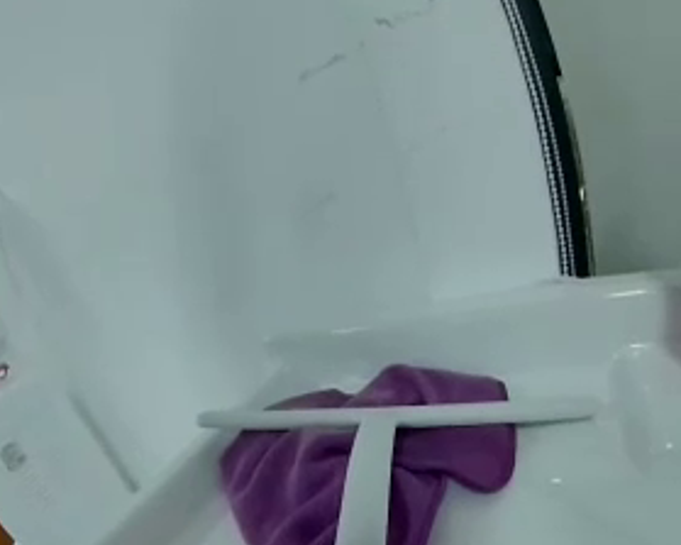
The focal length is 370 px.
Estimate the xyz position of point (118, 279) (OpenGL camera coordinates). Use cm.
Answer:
(-32.0, 0.1, -49.3)

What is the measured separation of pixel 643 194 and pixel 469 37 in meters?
0.21

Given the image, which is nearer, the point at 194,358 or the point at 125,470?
the point at 194,358

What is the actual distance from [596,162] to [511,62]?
0.12m

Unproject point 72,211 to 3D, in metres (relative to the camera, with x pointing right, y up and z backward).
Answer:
(-0.403, 0.111, -0.503)

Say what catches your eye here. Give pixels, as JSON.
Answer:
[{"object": "squeegee", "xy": [360, 477]}, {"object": "purple cloth", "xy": [286, 468]}]

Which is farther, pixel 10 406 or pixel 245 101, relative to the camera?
pixel 10 406

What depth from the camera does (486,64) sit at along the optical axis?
29.8 centimetres

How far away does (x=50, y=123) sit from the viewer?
0.46 meters

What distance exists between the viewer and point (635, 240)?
31.9 cm

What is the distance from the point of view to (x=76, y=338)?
0.67 m

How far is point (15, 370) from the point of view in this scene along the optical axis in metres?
0.70

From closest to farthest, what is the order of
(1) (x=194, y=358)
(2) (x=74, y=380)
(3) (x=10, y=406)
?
(1) (x=194, y=358) < (3) (x=10, y=406) < (2) (x=74, y=380)

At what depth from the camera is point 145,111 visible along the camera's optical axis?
0.36 meters

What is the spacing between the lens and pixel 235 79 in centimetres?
29.7

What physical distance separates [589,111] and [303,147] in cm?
26.8

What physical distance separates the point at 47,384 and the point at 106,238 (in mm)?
589

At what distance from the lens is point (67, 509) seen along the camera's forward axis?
65.2 cm
